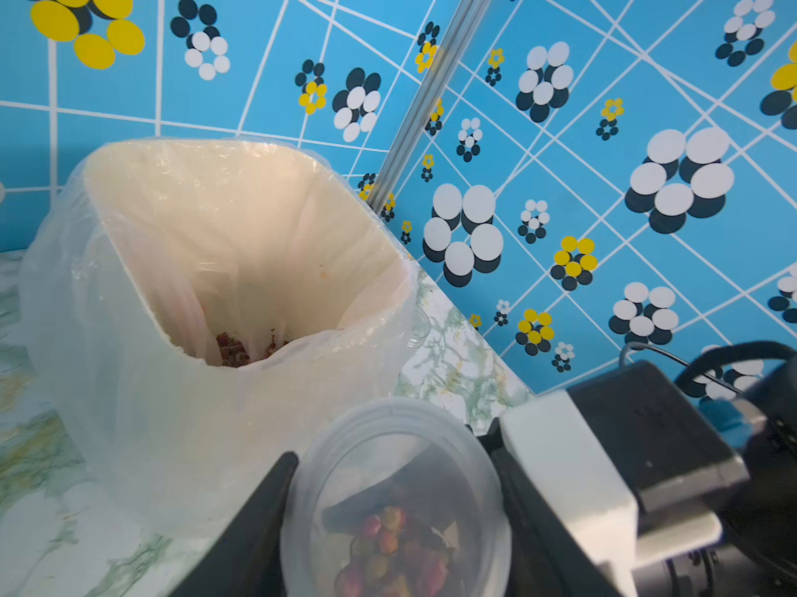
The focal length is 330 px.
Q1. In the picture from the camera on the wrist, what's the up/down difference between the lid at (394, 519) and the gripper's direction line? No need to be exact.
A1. down: 1 millimetre

